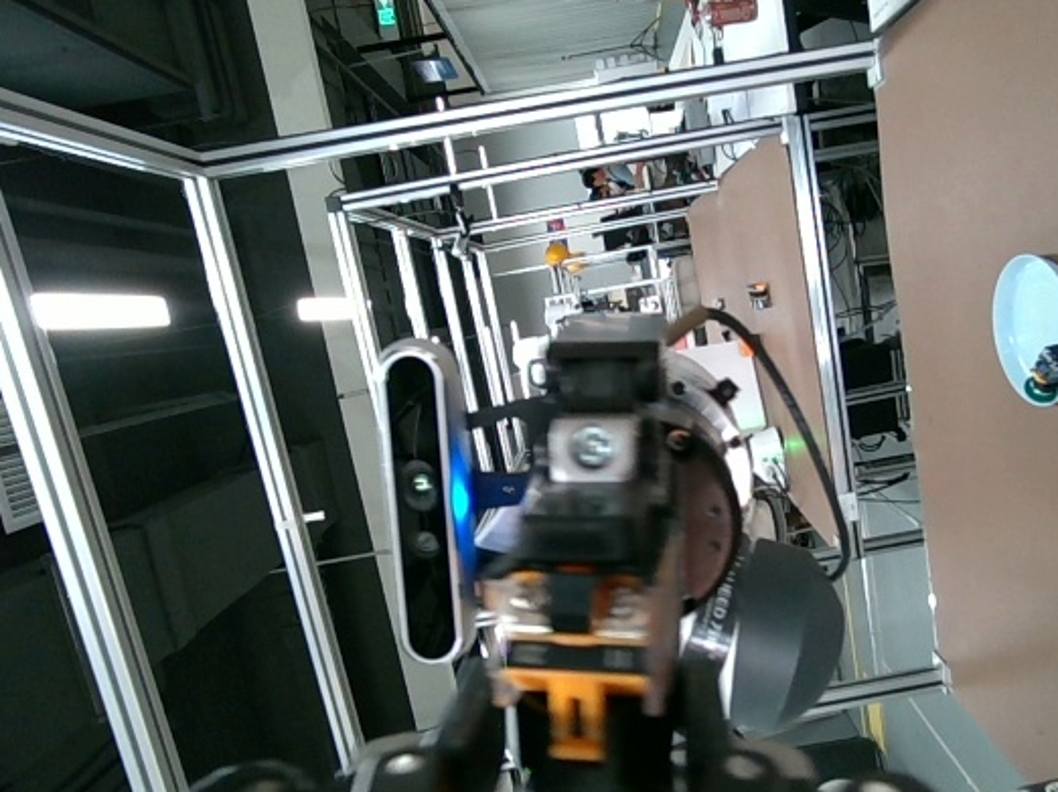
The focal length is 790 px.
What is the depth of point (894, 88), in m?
1.265
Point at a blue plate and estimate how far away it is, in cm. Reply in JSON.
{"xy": [1040, 317], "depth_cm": 92.1}
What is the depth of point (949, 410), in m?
1.272
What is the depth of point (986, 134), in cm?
100.5
